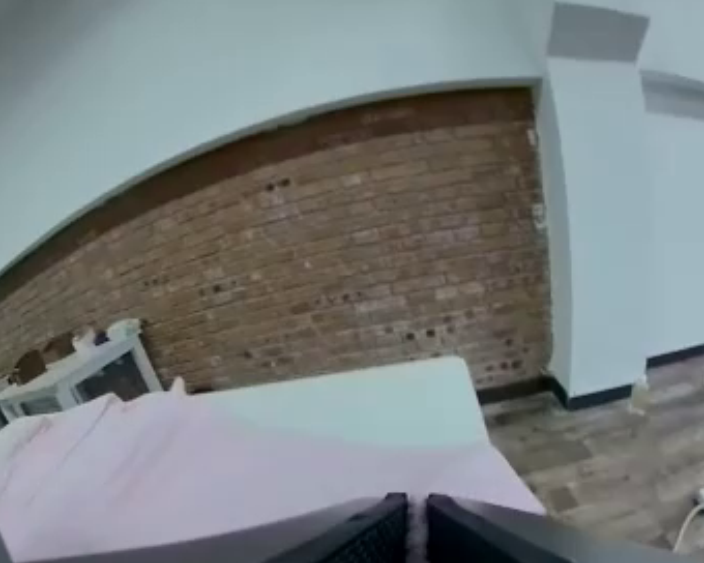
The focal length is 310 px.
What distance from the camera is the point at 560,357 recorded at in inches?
46.67

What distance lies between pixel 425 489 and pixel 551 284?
1.320 metres

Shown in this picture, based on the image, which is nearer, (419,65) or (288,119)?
(419,65)

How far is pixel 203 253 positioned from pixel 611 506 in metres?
1.927

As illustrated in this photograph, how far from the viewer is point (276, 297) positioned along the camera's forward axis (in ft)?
4.756

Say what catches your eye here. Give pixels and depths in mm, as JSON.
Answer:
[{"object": "pink garment", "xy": [206, 464], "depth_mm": 280}]

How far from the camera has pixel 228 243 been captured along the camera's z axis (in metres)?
1.440

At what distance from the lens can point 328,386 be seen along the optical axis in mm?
386

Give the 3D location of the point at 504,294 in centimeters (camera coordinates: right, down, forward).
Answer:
(67.0, 4.3, 128.1)

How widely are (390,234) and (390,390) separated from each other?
104.1 cm

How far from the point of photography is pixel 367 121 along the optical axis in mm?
1254

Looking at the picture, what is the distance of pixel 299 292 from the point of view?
1430mm

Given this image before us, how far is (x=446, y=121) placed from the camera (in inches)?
47.37

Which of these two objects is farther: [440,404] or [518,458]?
[518,458]

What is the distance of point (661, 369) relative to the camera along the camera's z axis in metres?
1.117

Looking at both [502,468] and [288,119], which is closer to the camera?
[502,468]

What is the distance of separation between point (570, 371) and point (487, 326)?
0.429 m

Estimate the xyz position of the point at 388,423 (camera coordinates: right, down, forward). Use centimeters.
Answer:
(3.2, 13.6, 27.8)
